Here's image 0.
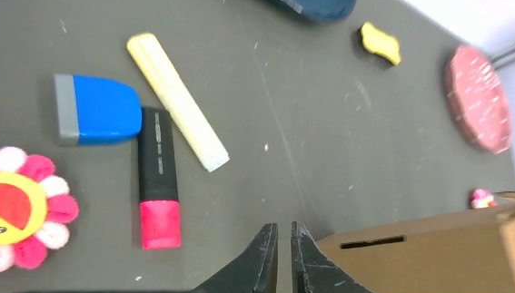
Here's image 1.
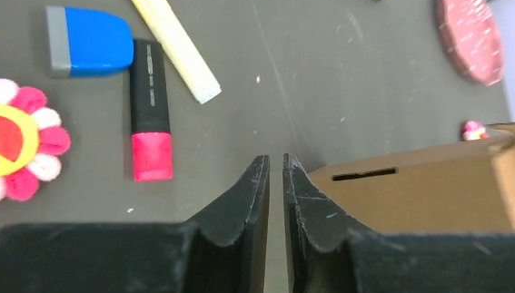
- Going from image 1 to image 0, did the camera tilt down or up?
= up
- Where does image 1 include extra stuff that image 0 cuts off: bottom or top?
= bottom
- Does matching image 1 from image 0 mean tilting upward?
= no
